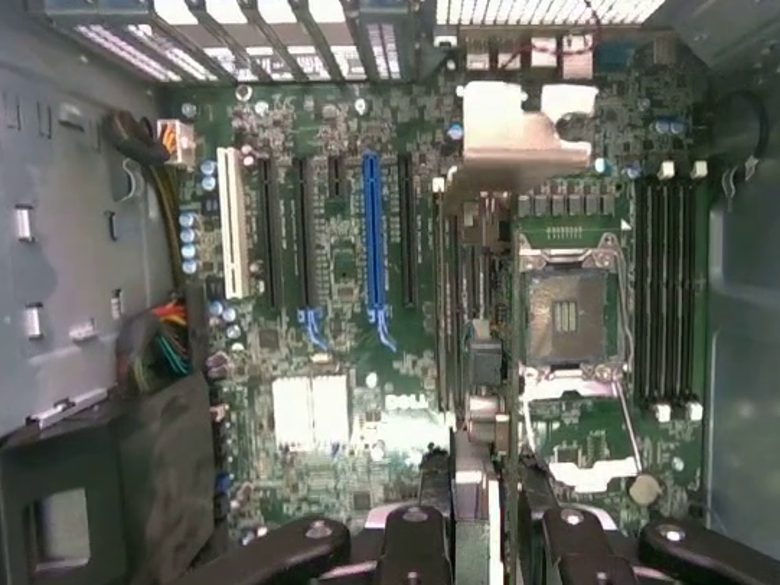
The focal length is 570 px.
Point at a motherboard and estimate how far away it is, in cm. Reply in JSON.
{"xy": [362, 297], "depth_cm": 34.6}
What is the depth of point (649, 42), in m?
0.325
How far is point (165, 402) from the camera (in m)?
0.274
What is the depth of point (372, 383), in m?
0.350
